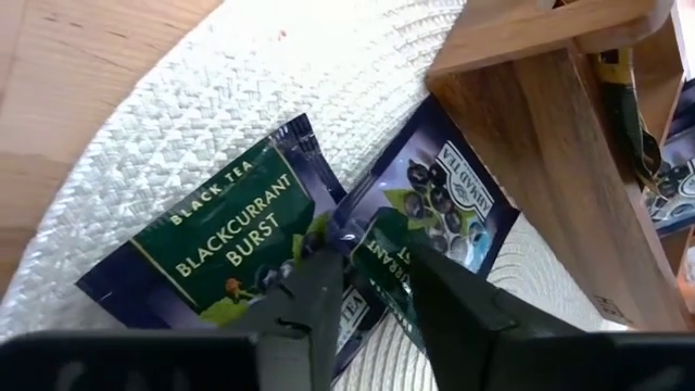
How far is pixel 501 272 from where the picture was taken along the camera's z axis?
175 mm

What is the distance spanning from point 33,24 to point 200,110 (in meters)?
0.035

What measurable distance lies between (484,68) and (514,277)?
0.371 feet

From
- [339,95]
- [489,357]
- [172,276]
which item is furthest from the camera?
[339,95]

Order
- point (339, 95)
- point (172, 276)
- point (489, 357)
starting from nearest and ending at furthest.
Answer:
point (489, 357), point (172, 276), point (339, 95)

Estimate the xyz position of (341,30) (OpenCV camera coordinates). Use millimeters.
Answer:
(-3, -55, 113)

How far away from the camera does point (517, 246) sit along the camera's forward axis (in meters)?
0.180

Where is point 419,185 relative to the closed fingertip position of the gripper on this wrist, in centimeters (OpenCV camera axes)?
(1.5, -2.4, 1.6)

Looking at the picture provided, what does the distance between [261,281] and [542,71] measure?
0.105 m

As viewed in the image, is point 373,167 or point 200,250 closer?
point 200,250

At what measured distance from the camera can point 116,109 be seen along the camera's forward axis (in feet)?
0.264

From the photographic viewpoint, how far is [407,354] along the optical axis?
0.147 meters

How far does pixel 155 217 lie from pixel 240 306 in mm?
31

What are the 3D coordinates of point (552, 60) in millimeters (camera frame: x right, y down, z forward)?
(59, -41, 103)

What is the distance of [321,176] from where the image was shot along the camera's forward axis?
10.7 cm

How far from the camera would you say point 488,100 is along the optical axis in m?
0.128

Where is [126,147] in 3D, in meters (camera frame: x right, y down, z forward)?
(-0.053, -0.012, 0.082)

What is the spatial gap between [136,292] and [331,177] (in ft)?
0.195

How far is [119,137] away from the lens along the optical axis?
0.081m

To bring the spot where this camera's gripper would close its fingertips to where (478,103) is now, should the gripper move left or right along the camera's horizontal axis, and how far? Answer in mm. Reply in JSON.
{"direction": "right", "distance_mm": 38}

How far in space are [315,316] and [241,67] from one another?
70mm

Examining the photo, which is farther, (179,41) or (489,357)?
(179,41)

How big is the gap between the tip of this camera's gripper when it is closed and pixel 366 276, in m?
0.008

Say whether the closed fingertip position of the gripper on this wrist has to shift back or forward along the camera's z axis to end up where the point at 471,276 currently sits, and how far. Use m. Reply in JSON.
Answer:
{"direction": "back", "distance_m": 0.031}

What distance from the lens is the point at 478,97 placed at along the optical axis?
0.129 metres

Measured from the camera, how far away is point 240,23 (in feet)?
0.312
